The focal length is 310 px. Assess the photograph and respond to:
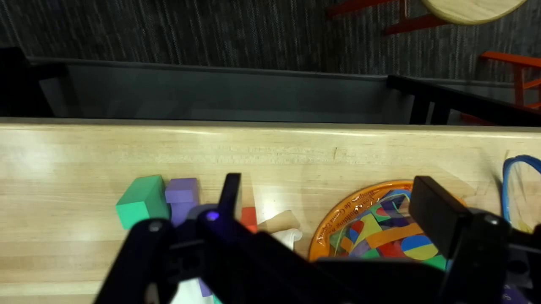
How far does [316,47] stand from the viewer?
1.39 metres

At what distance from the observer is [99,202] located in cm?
46.2

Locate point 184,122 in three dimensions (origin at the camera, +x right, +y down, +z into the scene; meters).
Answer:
(-0.124, -0.043, 0.446)

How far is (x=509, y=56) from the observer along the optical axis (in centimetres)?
132.3

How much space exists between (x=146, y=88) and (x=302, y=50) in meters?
0.73

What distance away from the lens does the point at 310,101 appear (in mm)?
1469

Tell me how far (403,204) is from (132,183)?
0.38 metres

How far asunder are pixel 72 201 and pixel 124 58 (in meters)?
1.08

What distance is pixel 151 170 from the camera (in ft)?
1.48

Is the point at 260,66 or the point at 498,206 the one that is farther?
the point at 260,66

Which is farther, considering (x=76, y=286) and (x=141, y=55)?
(x=141, y=55)

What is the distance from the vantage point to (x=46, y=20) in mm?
1292

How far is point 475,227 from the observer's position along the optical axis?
4.27 inches

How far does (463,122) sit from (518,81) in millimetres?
282

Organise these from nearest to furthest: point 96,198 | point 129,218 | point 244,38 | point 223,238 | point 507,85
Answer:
1. point 223,238
2. point 129,218
3. point 96,198
4. point 244,38
5. point 507,85

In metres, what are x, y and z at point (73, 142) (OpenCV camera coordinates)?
(-0.272, -0.013, 0.428)

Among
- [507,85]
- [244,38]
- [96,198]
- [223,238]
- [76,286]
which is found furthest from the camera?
[507,85]

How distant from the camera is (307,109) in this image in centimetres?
148.1

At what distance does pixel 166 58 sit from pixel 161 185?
1.08 m

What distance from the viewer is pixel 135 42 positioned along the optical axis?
4.402 ft

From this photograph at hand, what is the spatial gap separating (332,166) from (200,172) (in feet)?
0.64

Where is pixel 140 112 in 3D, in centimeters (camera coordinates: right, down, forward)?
(-61.0, -18.8, 145.0)

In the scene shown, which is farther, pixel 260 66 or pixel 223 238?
pixel 260 66
